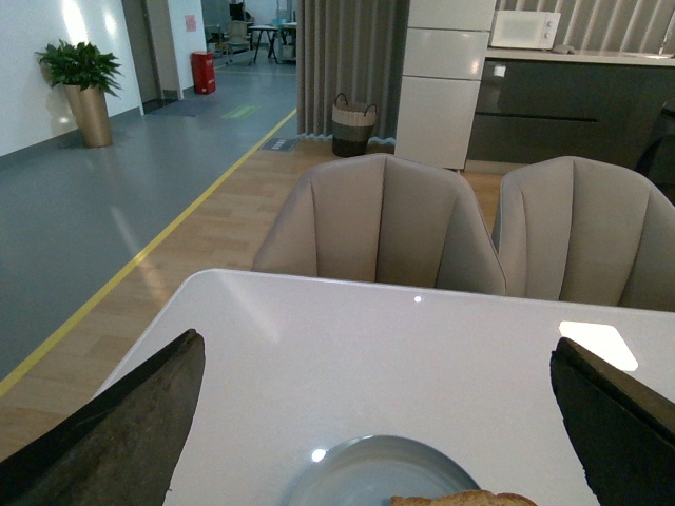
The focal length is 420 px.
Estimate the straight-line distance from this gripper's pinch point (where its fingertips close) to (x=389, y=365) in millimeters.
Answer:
517

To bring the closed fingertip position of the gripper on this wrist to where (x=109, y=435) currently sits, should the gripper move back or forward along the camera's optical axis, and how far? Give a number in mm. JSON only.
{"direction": "back", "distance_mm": 36}

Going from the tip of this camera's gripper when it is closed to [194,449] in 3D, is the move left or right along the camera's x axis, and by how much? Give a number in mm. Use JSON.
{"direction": "left", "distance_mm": 170}

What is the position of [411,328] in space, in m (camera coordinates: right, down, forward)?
(0.121, 0.113, 0.684)

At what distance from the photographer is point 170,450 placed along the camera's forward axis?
8.4 centimetres

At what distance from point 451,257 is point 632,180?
15.23 inches

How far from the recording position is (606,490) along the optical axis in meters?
0.078

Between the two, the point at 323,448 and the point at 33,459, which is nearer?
the point at 33,459

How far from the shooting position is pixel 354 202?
0.801 metres

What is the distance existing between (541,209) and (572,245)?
99 millimetres

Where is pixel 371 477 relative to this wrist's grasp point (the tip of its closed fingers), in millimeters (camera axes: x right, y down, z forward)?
(27, 205, 333)

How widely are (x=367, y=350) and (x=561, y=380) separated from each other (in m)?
0.544

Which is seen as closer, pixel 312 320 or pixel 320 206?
pixel 312 320

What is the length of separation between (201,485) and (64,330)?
1.532 meters

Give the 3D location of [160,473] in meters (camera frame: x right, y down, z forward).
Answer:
(-0.034, 0.041, 0.081)

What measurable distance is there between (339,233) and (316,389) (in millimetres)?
343

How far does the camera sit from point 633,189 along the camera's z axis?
0.806 meters

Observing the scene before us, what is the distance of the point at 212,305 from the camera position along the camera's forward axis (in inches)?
28.27

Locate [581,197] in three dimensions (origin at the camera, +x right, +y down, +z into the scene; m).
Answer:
(0.474, -0.119, 0.810)

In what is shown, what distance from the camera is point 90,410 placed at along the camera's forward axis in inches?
2.77

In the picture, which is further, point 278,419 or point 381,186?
point 381,186

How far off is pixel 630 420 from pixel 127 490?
8.9cm

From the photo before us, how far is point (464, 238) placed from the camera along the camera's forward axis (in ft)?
2.543

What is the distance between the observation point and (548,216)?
0.808 meters

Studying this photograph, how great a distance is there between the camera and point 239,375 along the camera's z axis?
0.576 m

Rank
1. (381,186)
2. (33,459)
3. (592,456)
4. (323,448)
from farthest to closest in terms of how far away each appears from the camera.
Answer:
1. (381,186)
2. (323,448)
3. (592,456)
4. (33,459)

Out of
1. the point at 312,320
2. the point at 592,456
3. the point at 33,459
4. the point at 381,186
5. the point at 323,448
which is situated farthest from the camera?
the point at 381,186
